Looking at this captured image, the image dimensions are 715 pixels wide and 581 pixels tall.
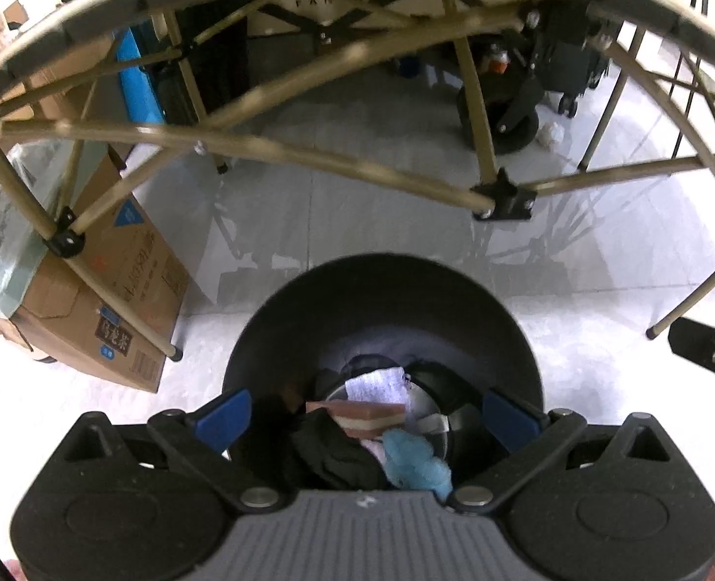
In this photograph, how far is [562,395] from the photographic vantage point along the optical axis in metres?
0.474

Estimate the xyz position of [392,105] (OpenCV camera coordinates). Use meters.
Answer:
(0.084, -0.464, 0.833)

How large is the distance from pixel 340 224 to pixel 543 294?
377 mm

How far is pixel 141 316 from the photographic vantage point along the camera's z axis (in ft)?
1.517

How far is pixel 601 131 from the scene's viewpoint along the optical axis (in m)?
0.602

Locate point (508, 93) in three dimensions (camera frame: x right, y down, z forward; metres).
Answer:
(0.289, -0.386, 0.594)

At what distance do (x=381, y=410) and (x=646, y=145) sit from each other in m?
1.103

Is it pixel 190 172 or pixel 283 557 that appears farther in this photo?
pixel 190 172

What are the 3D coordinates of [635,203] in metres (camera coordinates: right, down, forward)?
(0.658, -0.212, 0.665)

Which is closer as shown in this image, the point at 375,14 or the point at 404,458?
the point at 404,458

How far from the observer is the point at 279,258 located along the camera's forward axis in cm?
61.6

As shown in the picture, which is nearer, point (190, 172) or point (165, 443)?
point (165, 443)

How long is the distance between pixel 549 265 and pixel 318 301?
18.77 inches

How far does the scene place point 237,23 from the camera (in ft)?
1.605

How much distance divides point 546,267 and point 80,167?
2.316 feet

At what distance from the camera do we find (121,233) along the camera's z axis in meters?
0.403

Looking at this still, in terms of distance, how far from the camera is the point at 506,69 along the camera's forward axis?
62.5 cm

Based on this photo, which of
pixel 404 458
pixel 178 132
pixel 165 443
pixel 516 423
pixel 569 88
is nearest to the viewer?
pixel 165 443

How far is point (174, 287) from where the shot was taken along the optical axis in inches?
21.72

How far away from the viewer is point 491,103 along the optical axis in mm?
628

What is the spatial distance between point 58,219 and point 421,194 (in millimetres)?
340

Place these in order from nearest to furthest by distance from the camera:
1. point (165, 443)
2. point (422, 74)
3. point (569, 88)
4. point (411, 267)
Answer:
point (165, 443) → point (411, 267) → point (569, 88) → point (422, 74)

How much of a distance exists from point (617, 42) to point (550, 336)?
483 millimetres
